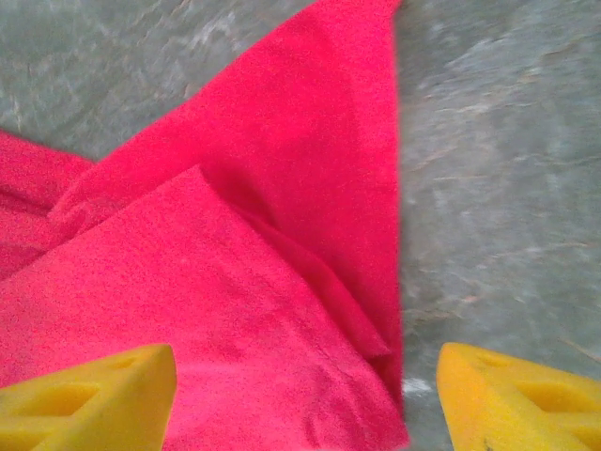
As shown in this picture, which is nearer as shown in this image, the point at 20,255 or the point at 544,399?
the point at 544,399

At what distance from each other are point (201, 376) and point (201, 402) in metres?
0.017

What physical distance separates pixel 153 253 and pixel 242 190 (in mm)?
49

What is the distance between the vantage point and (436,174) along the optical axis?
0.166 metres

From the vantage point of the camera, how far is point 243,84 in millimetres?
176

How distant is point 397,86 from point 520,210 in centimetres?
7.8

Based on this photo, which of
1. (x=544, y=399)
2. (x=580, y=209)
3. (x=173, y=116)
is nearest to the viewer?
(x=544, y=399)

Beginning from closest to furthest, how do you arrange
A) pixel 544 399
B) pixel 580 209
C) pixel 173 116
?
pixel 544 399 → pixel 580 209 → pixel 173 116

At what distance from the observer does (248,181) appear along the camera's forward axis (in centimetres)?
17.7

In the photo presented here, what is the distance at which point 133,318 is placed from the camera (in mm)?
167

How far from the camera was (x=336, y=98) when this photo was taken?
0.561 ft

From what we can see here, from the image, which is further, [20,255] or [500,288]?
[20,255]

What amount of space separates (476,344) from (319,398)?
75 mm

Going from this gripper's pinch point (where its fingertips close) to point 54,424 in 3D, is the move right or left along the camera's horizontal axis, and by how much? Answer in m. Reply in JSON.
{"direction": "left", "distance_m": 0.040}

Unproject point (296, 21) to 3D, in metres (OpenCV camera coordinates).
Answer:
(-0.004, -0.094, 0.170)

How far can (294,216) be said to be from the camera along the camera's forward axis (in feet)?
0.573

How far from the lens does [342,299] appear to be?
0.161 m

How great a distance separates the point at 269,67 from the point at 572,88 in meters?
0.133

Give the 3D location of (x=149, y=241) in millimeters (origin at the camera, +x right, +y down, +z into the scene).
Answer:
(-67, 8, 158)

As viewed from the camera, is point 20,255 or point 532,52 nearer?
point 532,52

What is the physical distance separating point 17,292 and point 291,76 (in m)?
0.169

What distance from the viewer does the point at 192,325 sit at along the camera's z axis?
164 mm

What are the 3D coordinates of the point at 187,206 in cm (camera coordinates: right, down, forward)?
(-4.9, -0.7, 15.5)

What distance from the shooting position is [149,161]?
183 mm

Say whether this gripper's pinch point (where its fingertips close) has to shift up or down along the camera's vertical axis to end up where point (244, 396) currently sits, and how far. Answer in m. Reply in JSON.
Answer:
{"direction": "down", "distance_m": 0.047}

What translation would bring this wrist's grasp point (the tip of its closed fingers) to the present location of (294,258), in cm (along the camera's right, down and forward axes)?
(-0.5, -1.9, 7.0)

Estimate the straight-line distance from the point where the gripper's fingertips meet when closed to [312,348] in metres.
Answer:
0.072
